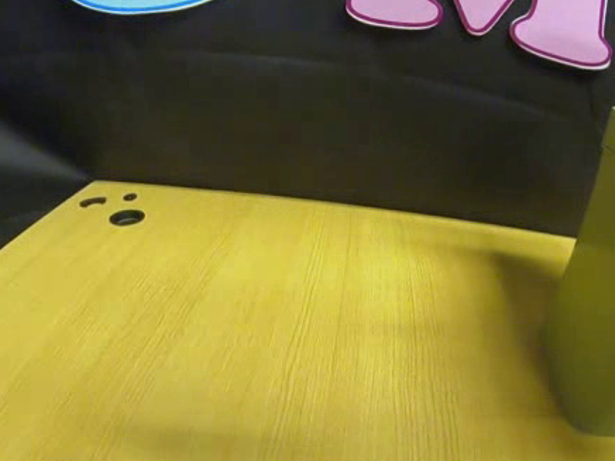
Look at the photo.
how much farther is the surface at (519,90) compared to the counter at pixel (224,351)
Roughly is fine. Don't use digits.
=> One hundred twenty-two millimetres
Which one is closer to the lens, the surface at (254,347) or the surface at (50,64), in this image?
=> The surface at (254,347)
What is the distance between the camera and the surface at (131,85)? Roughly is fine. Don't use digits.
=> Five hundred seventy-nine millimetres
Which is farther from the spot the photo was taken from, the surface at (40,165) or the surface at (343,93)?
=> The surface at (40,165)
How far does the surface at (140,106) lie from the point of view of this shot? Roughly is fine. Don't use digits.
=> Six hundred one millimetres
Measure the surface at (40,165) to the counter at pixel (224,351), straight line. Roughly is fine. Don't use digits.
=> Five hundred twenty millimetres
